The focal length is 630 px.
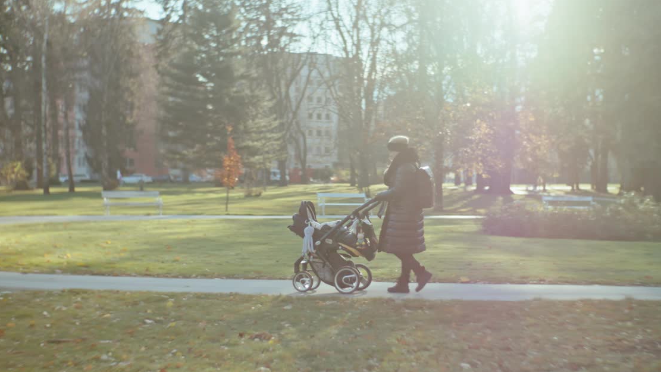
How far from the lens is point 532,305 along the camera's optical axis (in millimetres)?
7847

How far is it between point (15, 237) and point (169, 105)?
33.2 meters

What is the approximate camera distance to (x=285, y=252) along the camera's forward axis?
13609 millimetres

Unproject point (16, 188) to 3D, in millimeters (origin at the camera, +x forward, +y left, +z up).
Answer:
(48709, 23933, -180)

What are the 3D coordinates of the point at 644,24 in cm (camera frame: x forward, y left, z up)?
(2484, -1237, 636)

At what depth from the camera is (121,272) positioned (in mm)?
10738

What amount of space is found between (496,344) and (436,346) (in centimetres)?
58

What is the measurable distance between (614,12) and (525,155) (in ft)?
66.8

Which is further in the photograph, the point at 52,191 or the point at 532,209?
the point at 52,191

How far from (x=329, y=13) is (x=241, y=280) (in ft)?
96.0

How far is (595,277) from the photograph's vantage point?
33.9 ft

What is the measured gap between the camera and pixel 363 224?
835cm

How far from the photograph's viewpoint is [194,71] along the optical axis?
48156 millimetres

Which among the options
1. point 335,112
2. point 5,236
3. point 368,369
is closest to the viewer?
point 368,369

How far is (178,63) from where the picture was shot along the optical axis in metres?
48.1

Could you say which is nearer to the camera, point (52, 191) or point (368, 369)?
point (368, 369)

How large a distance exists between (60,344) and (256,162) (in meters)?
41.4

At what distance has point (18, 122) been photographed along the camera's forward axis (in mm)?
45689

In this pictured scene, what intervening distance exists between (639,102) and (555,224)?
14.3 metres

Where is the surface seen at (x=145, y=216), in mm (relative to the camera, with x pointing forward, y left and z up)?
(24608, 7138, -1194)

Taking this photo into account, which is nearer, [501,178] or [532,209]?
[532,209]

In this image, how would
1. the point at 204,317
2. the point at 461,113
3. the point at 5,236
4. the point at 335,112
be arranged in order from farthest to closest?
1. the point at 335,112
2. the point at 461,113
3. the point at 5,236
4. the point at 204,317

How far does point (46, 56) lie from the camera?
143 ft
